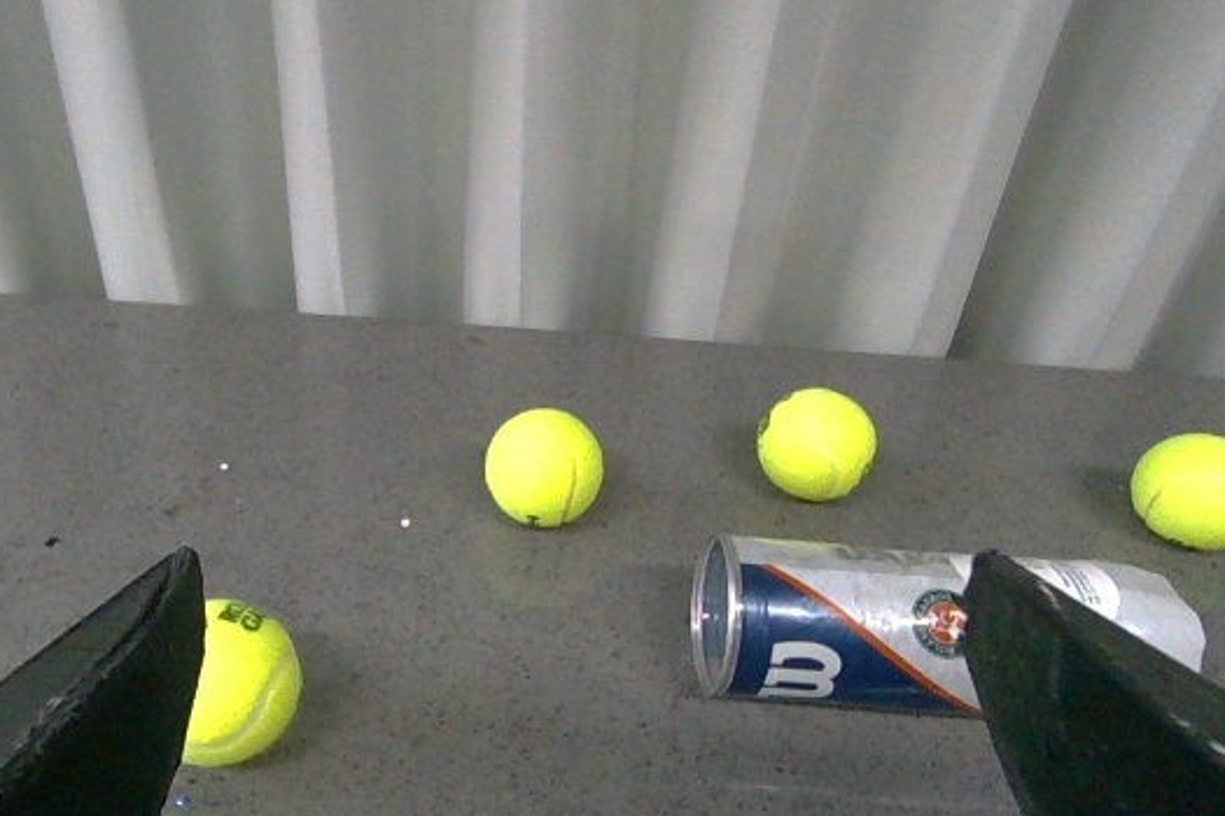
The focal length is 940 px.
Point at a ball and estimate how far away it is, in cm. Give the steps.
Position in the image: (1184, 486)
Endpoints: (1185, 434), (1185, 544)
Apparent size = 544 - 434 = 110 px
Actual size ≈ 6.4 cm
Depth = focal length · actual size / apparent size = 940 · 6.4 / 110 = 54.7 cm
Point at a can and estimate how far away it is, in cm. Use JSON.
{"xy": [796, 621], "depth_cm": 38.7}
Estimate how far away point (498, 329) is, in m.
0.748
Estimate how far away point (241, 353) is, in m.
0.690
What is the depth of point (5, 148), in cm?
70.7
